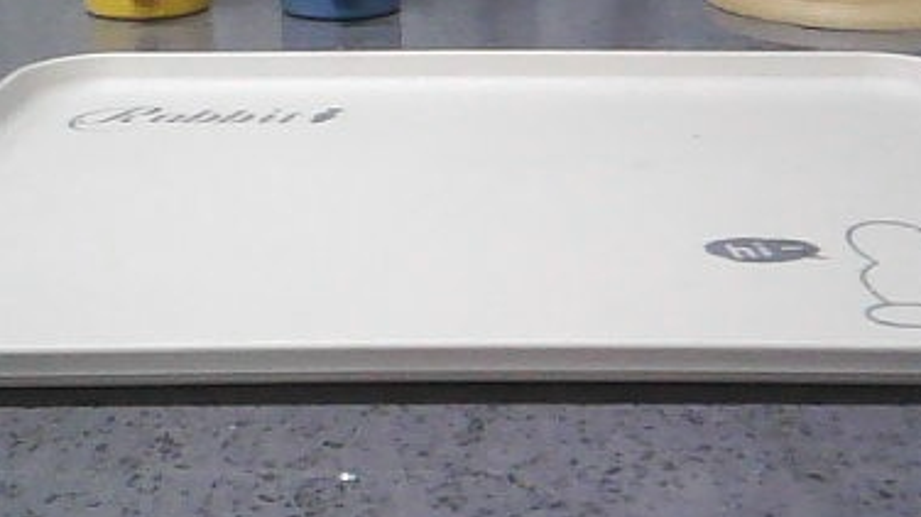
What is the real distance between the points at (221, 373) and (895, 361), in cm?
14.8
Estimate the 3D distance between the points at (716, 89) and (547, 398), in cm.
26.6
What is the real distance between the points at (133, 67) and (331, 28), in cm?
15.7
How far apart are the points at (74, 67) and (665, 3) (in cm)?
42.8
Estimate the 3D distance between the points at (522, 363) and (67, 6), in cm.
61.9
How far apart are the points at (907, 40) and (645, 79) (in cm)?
19.3
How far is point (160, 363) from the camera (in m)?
0.264
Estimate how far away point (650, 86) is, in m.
0.501
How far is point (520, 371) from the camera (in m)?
0.266
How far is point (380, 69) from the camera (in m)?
0.505
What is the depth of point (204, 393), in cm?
27.3
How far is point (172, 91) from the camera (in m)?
0.500
